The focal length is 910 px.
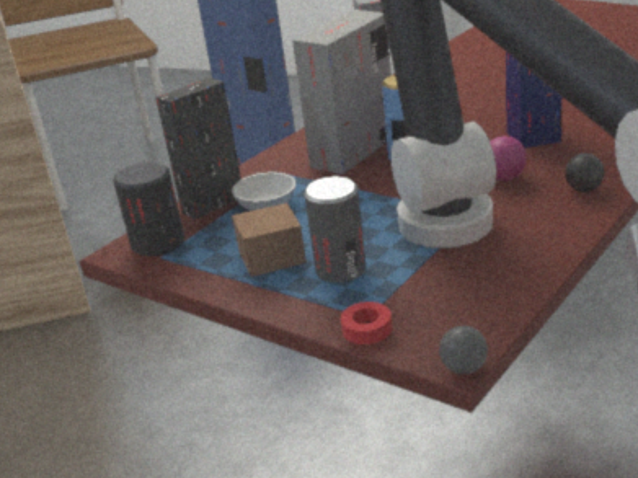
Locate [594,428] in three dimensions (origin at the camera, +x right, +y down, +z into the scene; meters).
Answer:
(0.585, 0.403, 1.882)

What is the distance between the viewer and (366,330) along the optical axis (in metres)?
1.037

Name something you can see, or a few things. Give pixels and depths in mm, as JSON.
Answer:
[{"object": "can", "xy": [149, 209], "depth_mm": 1242}, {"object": "bowl", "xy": [265, 190], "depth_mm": 1399}, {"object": "box", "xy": [343, 88], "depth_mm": 1394}, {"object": "ball", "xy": [584, 173], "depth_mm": 1266}]

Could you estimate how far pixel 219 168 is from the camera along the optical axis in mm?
1365

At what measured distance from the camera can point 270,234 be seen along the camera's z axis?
46.56 inches

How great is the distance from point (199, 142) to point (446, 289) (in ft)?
1.412

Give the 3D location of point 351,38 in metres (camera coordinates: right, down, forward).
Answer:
(0.050, -0.301, 1.384)

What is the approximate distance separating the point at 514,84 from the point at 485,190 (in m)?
0.295

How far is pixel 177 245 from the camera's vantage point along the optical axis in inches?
50.60

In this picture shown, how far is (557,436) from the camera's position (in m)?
1.877

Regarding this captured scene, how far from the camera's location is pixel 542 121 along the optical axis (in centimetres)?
143.4

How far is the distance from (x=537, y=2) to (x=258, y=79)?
1.764 metres

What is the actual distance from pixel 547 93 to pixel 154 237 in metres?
0.638

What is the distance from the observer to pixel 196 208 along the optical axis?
4.459ft

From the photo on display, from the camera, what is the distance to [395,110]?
1397 mm
